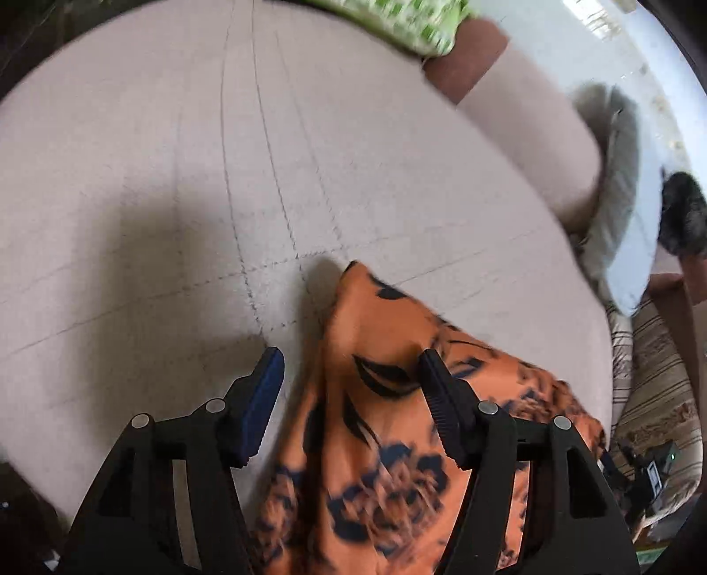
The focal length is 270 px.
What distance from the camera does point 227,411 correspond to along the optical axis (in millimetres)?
71

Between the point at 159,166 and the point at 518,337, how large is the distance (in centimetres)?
35.2

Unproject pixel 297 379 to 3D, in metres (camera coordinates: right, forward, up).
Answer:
(-0.028, 0.137, -0.048)

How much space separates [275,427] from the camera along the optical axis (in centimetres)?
12.3

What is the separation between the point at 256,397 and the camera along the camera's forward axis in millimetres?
82

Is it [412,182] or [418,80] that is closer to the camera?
[412,182]

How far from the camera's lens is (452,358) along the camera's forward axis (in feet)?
0.438

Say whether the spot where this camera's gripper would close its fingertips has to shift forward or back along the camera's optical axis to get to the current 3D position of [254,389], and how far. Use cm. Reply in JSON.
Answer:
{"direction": "back", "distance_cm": 4.7}

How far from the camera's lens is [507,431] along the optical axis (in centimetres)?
6.1

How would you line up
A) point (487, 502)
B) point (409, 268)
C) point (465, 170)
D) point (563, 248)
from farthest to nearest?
point (563, 248), point (465, 170), point (409, 268), point (487, 502)

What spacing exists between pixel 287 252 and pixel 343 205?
5.9 cm

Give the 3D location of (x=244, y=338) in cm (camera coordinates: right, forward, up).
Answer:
(-5.4, 13.1, -2.5)

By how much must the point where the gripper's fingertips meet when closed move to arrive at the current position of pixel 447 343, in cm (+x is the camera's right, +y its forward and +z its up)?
(5.2, 0.4, 0.6)

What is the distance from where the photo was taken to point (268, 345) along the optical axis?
0.136 metres

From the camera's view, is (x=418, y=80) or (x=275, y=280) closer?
(x=275, y=280)

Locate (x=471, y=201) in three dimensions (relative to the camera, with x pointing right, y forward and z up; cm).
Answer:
(14.2, 28.5, 10.3)

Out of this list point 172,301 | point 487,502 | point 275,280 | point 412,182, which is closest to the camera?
point 487,502

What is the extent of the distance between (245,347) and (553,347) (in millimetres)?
370

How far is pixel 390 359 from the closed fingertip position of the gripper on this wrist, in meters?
0.022

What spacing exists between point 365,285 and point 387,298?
0.042 ft

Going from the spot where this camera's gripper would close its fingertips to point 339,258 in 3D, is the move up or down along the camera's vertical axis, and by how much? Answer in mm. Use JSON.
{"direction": "up", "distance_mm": 55}

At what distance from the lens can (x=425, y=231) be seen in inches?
8.81

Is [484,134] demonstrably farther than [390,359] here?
Yes

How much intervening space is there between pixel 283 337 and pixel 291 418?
0.143 ft

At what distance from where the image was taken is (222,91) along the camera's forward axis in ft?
0.568

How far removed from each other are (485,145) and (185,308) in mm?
505

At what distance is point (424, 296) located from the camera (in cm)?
19.8
